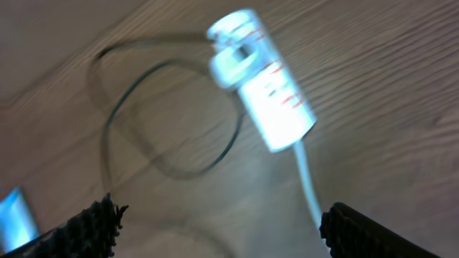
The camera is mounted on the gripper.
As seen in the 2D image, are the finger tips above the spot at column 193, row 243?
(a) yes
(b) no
a
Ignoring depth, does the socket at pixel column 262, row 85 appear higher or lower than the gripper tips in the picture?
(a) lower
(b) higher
b
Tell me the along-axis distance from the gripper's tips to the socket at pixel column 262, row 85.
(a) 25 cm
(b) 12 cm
a
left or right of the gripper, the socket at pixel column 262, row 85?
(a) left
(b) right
b
